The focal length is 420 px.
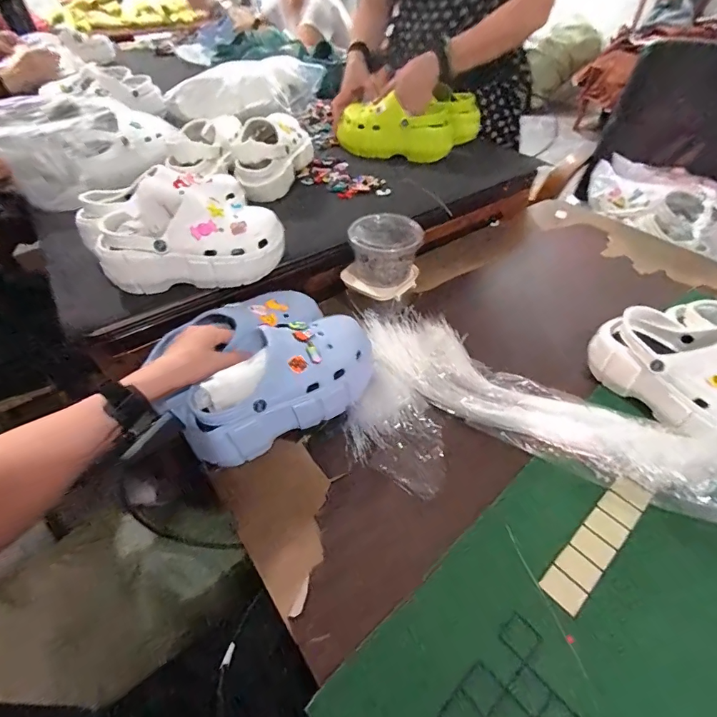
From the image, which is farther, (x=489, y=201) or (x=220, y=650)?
(x=489, y=201)

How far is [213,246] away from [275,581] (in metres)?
0.425

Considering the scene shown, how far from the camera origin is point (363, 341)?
54.6cm

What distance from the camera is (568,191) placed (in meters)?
1.314

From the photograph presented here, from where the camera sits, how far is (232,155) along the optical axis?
77.9cm

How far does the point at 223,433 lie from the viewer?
1.602 feet

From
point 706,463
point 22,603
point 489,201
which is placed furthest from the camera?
point 489,201

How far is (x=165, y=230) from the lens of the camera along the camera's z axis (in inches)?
21.58

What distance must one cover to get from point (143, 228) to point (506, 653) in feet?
2.068

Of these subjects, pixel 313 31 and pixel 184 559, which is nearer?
pixel 184 559

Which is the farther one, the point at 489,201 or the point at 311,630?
the point at 489,201

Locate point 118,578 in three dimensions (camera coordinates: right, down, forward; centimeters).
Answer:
(-41.1, 37.8, 71.6)

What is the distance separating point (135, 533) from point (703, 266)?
48.49 inches

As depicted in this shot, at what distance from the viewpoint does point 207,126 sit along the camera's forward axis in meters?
0.782

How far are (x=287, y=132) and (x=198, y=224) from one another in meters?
0.369

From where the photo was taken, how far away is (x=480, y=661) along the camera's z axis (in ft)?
1.244

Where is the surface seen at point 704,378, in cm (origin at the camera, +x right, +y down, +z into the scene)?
(41.4, 2.4, 50.0)

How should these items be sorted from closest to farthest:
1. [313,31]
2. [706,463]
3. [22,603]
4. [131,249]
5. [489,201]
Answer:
[706,463]
[131,249]
[22,603]
[489,201]
[313,31]

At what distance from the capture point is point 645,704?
35.8 centimetres

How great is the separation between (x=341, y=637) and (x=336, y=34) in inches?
81.09

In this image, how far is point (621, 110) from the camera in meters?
1.232

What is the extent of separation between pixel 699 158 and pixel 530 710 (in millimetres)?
1390

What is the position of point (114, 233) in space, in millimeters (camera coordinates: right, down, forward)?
(-324, -165, 554)
